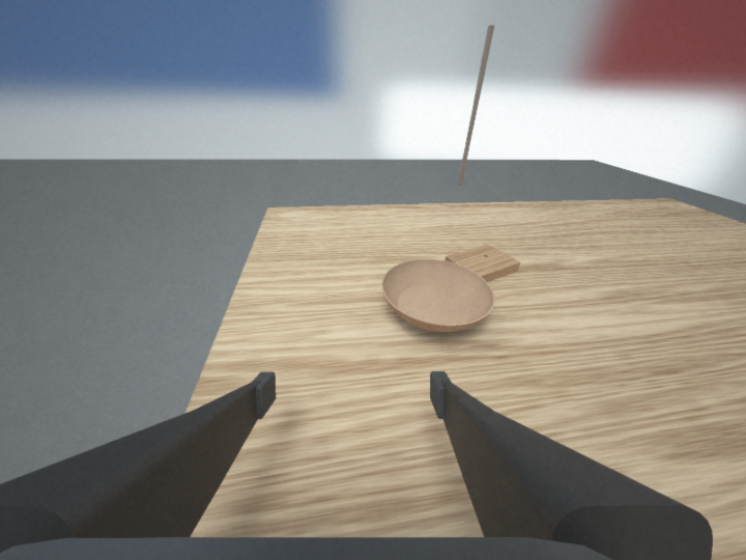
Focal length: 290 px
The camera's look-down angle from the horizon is 34 degrees.
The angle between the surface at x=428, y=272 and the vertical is 38 degrees.
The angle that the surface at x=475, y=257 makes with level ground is 0 degrees.
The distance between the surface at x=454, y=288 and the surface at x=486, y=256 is 7.3 cm.
